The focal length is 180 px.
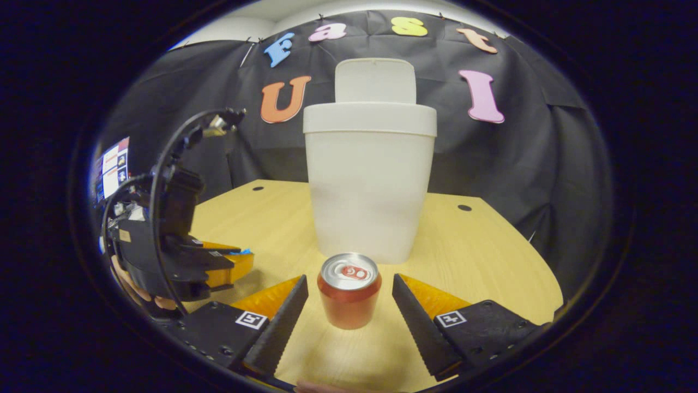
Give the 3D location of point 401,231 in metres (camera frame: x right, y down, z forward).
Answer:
(0.082, 0.056, 0.279)

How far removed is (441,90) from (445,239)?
65.3cm

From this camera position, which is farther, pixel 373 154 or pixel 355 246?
pixel 355 246

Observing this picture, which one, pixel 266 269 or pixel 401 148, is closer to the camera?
pixel 401 148

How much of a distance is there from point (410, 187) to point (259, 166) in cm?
92.5

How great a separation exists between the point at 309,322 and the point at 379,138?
0.305 metres

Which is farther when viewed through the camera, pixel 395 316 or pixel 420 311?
pixel 395 316

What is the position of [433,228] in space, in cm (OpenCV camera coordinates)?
(21.8, 8.1, 42.7)

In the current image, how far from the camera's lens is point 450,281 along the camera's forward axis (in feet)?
0.814

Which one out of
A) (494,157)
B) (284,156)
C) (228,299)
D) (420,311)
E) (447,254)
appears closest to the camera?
(420,311)

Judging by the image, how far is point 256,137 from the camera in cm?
82.2

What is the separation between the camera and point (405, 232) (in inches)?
11.01

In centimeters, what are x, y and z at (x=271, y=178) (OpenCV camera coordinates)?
(-45.0, -15.3, 89.6)

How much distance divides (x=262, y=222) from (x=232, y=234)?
0.328 ft

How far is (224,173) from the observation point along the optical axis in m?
0.893

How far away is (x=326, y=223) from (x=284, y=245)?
13.8cm

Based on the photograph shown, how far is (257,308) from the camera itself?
0.081 m

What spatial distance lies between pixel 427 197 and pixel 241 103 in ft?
3.986

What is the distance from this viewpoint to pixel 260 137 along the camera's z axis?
0.816 metres

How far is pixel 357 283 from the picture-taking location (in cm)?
14.9

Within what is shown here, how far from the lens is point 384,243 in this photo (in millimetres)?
296

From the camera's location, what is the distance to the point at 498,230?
375 millimetres

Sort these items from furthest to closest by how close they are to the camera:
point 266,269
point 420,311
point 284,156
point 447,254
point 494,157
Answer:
1. point 284,156
2. point 494,157
3. point 447,254
4. point 266,269
5. point 420,311
